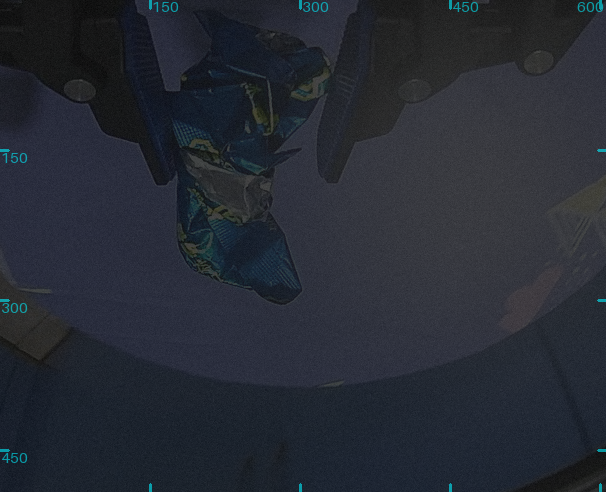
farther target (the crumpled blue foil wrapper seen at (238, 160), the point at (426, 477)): The point at (426, 477)
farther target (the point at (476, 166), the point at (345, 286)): The point at (345, 286)
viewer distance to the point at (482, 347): 39.1 centimetres
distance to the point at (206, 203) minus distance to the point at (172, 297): -20.1 centimetres
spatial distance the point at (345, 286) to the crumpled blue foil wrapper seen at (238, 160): 22.9 centimetres
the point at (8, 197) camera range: 23.6 centimetres
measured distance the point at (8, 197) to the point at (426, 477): 44.5 centimetres
